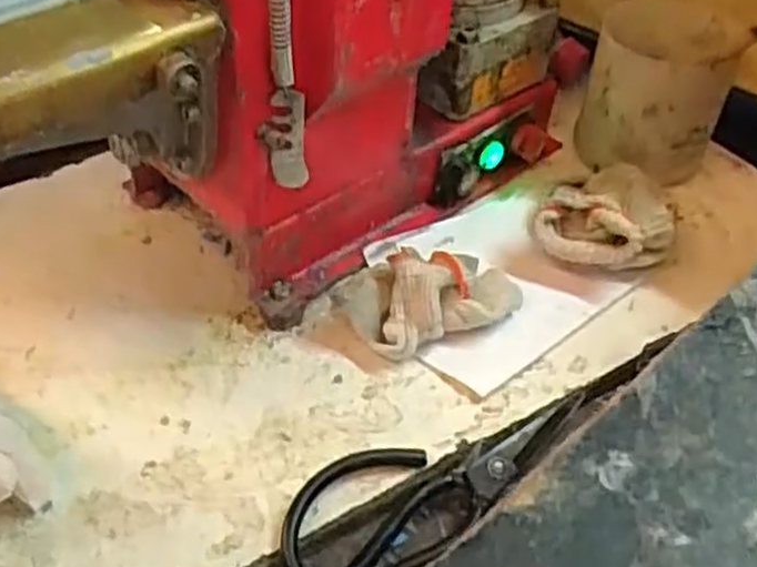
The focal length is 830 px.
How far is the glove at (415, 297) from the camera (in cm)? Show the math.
Endpoints: (353, 331), (504, 272)
True size: about 9.6 cm
Size in the image = sqrt((504 - 353)^2 + (331 - 272)^2) = 162 px
Distance from the camera = focal length * true size / size in the image = 830 * 9.6 / 162 = 49.2 cm
